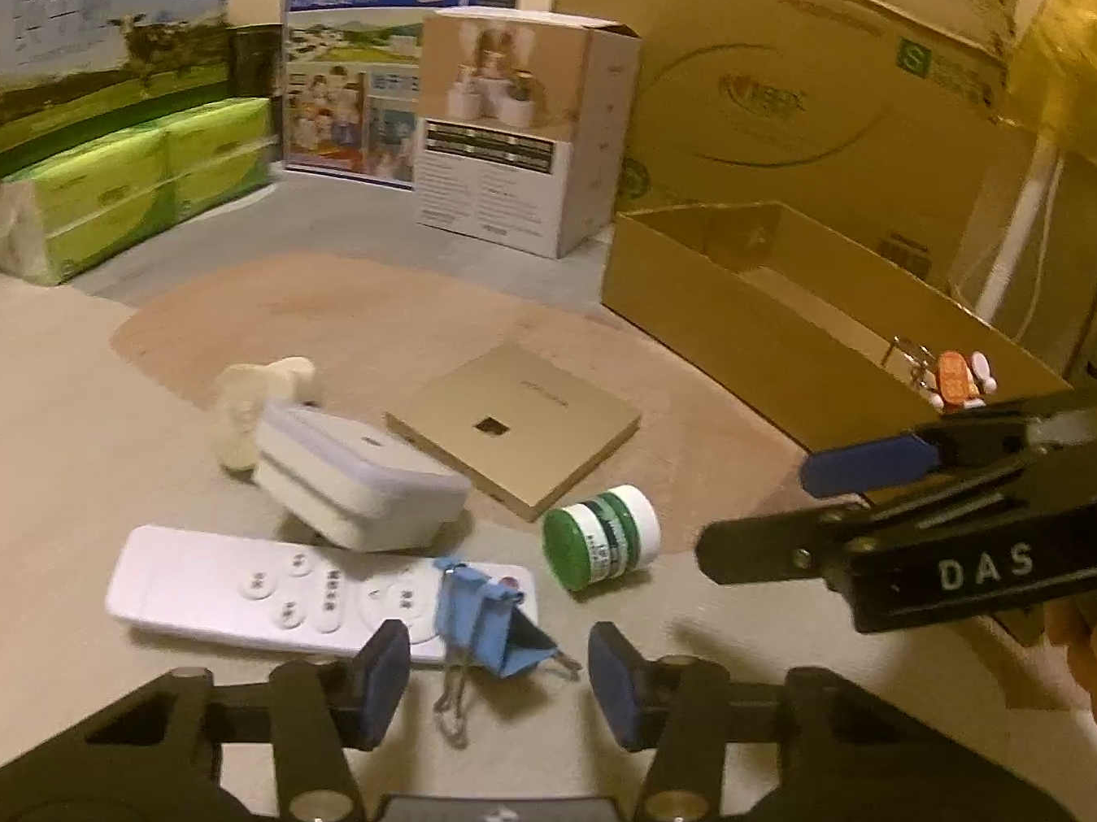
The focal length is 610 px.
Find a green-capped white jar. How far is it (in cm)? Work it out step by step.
Location: (602, 537)
Edge pixels: (546, 560), (657, 517)
Size in pixels = √((657 − 546)² + (560 − 517)²) = 119 px
Real size ≈ 4.2 cm
Distance from the camera = focal length × real size / size in pixels = 610 × 4.2 / 119 = 21.5 cm
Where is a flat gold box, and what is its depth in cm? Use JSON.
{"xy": [513, 427], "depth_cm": 26.8}
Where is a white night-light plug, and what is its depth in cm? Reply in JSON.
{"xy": [363, 488], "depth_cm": 17.4}
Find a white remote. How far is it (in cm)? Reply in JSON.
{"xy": [257, 593], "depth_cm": 18.1}
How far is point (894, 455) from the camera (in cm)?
17.3
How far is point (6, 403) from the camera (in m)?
0.261
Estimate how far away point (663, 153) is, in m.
0.461
